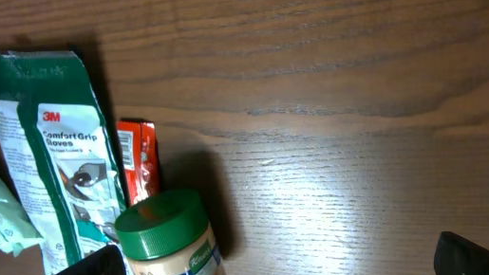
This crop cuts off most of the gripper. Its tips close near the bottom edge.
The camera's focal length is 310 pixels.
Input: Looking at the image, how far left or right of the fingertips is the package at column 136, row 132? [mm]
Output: 112 millimetres left
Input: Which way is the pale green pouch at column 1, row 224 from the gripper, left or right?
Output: left
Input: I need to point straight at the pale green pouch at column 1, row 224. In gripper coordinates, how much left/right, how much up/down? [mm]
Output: 278 millimetres left / 124 millimetres down
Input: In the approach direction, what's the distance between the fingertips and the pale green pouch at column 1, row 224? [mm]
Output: around 180 millimetres
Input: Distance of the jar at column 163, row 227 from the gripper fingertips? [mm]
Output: around 139 millimetres
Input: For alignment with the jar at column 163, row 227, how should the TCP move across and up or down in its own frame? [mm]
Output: 75 millimetres left / 63 millimetres down
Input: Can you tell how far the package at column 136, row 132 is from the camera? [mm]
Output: around 253 millimetres
